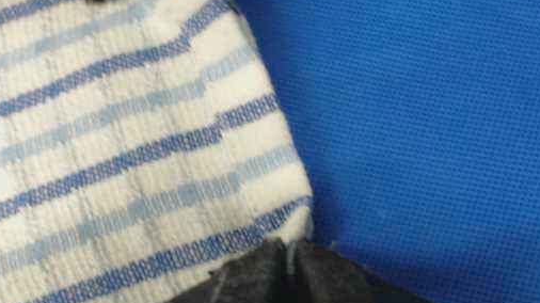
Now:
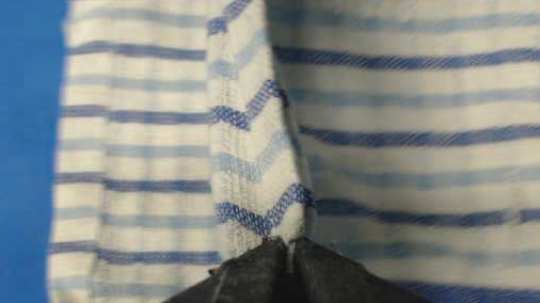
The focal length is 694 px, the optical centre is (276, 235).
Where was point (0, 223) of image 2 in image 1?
out of view
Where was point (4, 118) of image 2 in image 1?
out of view
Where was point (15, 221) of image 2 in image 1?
out of view
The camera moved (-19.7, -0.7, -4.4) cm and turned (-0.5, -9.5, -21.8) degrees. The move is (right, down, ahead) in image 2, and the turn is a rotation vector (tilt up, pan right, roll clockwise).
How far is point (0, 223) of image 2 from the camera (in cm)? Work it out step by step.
In image 1: out of view, so can't triangulate
Depth ~ 25.3 cm
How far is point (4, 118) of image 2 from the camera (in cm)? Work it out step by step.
In image 1: out of view, so can't triangulate
Depth ~ 26.3 cm
